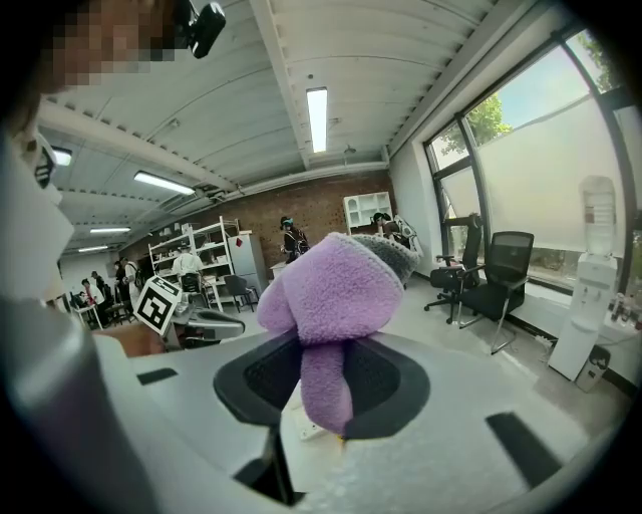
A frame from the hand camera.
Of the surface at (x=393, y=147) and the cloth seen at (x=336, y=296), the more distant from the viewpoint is the surface at (x=393, y=147).
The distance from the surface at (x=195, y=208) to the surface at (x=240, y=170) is 1.89 m.
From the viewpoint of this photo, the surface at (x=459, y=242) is 2.06 m away.
